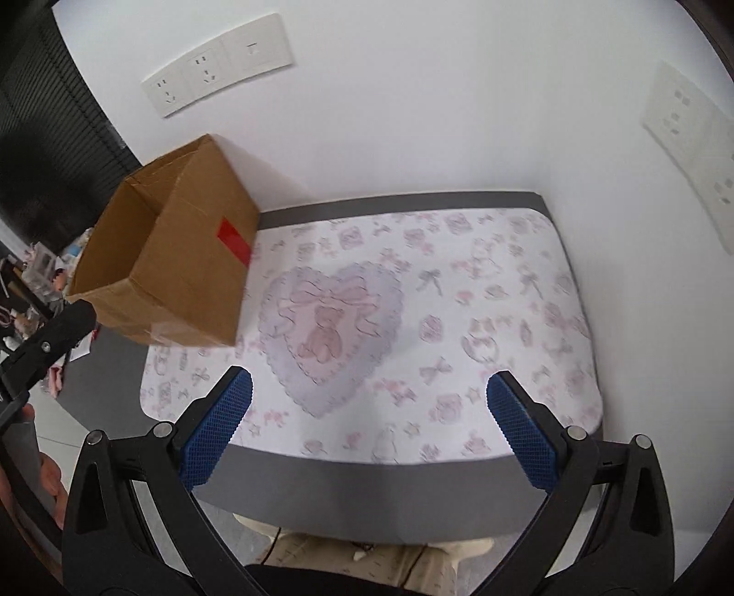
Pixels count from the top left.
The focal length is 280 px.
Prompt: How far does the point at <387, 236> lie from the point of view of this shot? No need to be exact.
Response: 48 centimetres.

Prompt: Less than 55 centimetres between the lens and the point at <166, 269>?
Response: Yes.

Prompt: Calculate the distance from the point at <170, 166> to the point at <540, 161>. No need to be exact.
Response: 69 centimetres.

